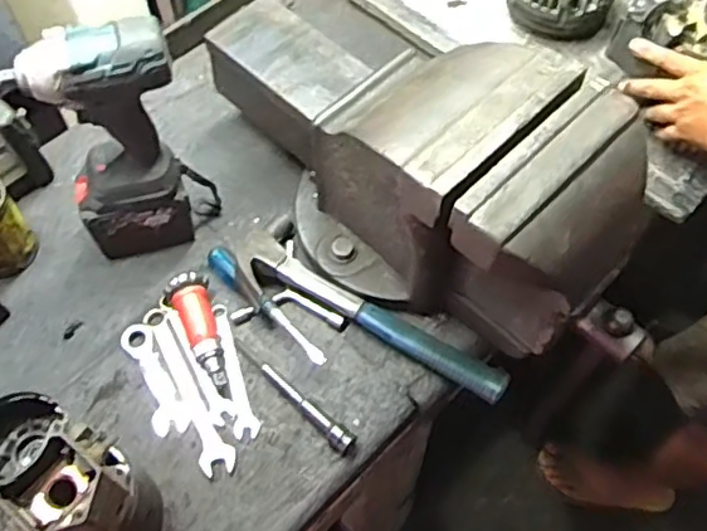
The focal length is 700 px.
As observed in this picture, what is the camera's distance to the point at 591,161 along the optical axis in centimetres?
58.9

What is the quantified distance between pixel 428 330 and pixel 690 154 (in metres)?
0.420

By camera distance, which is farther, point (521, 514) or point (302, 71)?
point (521, 514)

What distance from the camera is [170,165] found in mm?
770

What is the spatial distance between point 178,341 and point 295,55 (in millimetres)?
349

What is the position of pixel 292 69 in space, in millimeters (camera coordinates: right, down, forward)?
(-69, -221, 793)

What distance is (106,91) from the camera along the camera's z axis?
63.9cm

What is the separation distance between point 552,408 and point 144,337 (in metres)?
1.075

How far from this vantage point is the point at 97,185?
0.742 metres

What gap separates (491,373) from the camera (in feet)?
2.493

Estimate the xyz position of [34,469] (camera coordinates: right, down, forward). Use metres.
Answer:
(-0.232, 0.149, 0.511)

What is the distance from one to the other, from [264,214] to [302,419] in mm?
272

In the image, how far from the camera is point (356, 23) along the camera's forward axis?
1068 millimetres

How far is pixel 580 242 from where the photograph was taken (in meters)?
0.579

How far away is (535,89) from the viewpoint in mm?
620

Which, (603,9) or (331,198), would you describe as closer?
(331,198)

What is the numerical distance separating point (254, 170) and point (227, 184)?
1.60 inches

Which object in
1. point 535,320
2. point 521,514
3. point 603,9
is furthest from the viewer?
point 521,514

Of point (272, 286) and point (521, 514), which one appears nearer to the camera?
point (272, 286)

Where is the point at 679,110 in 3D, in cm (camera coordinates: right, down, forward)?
(37.6, -17.9, 80.9)

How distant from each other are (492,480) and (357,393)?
0.915 meters

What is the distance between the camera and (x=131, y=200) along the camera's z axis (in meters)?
0.755

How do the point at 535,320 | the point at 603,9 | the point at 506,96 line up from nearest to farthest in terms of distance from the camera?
the point at 506,96 < the point at 535,320 < the point at 603,9
